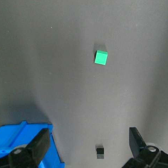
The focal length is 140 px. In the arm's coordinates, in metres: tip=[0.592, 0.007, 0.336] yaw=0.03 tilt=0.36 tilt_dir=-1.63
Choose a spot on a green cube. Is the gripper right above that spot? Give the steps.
Green cube: pixel (101, 57)
Going straight down, the gripper lands at: (97, 63)
Gap right in the image: about 0.011 m
Gap up in the image: about 0.019 m
Image right, in the arm's axes = (cos(yaw), sin(yaw)) = (cos(0.03), sin(0.03)) = (1.000, 0.030)
Image up, in the arm's axes = (-sin(yaw), cos(yaw)) = (-0.030, 1.000)
Move = gap right * image right + gap up * image up = 0.011 * (1.000, 0.030) + 0.019 * (-0.030, 1.000) = (0.010, 0.019) m
Goal = tip + move = (0.592, 0.007) + (0.010, 0.019) = (0.602, 0.026) m
Distance to move = sqrt(0.010^2 + 0.019^2) = 0.021 m
Lined up (within 0.02 m)? 0.021 >= 0.02, so no
